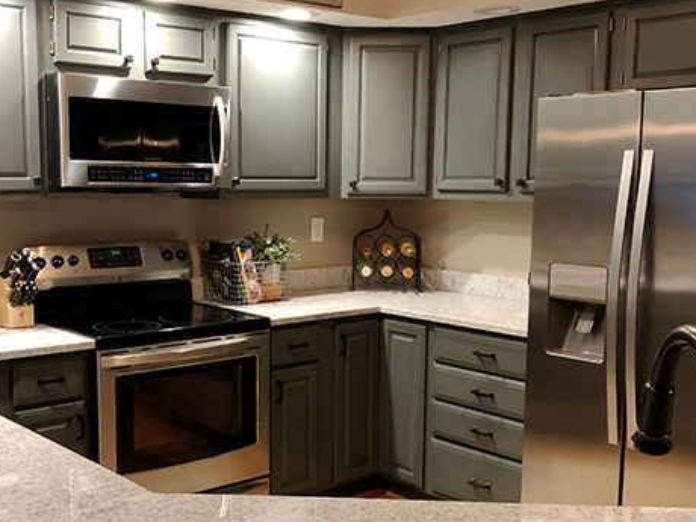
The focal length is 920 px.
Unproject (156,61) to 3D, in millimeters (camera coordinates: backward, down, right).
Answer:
(-3544, -767, -737)

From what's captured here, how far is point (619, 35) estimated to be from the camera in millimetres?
3523

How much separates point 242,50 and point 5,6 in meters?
1.00

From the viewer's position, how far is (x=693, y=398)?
2.90 m

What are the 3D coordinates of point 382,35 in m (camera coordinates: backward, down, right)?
(-4.21, -1.01, 0.15)

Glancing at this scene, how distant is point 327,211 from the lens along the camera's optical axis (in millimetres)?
4628

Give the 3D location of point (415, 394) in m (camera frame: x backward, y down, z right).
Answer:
(-3.92, 0.57, 0.29)

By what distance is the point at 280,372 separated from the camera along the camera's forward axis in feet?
12.2

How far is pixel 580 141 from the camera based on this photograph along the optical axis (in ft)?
10.3

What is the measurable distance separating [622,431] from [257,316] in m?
1.41

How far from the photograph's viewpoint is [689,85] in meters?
3.33

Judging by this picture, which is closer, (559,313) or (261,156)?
(559,313)

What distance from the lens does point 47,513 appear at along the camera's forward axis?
4.84ft

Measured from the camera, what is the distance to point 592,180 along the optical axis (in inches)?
122

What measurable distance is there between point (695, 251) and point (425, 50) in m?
1.78

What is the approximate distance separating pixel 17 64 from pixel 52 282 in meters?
0.85

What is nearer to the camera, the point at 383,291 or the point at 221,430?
the point at 221,430

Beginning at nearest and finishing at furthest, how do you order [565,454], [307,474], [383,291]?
[565,454] → [307,474] → [383,291]

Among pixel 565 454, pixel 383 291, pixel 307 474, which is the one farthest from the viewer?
pixel 383 291

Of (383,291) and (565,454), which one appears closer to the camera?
(565,454)

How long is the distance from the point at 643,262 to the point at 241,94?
1.77 metres

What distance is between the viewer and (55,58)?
3.29 meters

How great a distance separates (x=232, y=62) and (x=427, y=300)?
4.53ft
